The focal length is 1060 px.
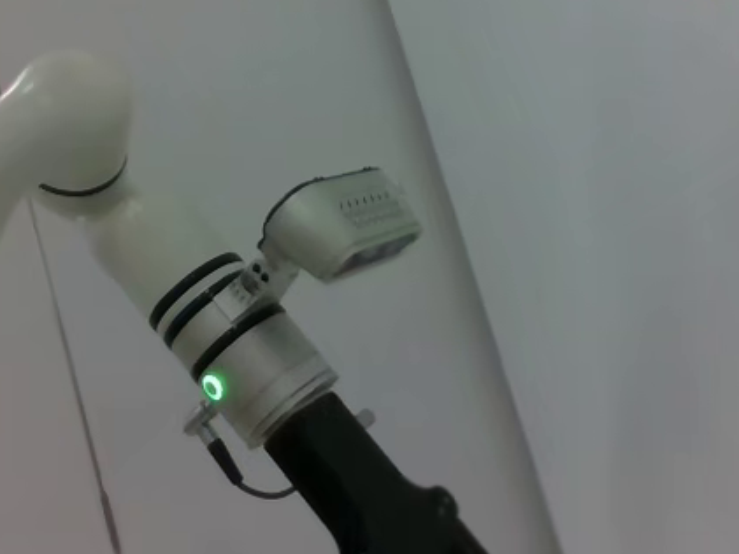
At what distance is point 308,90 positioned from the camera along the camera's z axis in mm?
946

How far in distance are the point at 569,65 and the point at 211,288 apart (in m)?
0.39

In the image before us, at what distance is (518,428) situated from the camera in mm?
998

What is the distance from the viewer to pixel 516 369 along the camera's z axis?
97.7 centimetres

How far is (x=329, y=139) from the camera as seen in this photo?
95.1 cm

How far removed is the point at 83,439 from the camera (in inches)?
32.85

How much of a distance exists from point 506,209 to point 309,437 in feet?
1.47

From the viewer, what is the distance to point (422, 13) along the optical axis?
0.97m

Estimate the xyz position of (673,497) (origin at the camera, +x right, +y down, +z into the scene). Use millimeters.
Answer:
(231, 167, 826)

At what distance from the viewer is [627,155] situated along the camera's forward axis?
0.78 metres

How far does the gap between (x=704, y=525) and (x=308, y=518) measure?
0.32m

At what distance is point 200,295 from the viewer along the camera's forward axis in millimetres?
551

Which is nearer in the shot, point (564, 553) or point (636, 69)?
point (636, 69)

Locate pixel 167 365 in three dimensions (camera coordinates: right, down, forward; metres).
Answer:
(-0.164, 0.072, 0.868)

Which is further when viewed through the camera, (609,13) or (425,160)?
(425,160)

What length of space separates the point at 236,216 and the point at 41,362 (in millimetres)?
199

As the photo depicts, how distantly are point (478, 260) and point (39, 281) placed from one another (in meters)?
0.39

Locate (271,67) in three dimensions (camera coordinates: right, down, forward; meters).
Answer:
(-0.087, -0.186, 0.931)

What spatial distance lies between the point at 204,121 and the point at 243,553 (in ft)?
1.18

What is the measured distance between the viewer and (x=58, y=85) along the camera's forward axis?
509 millimetres
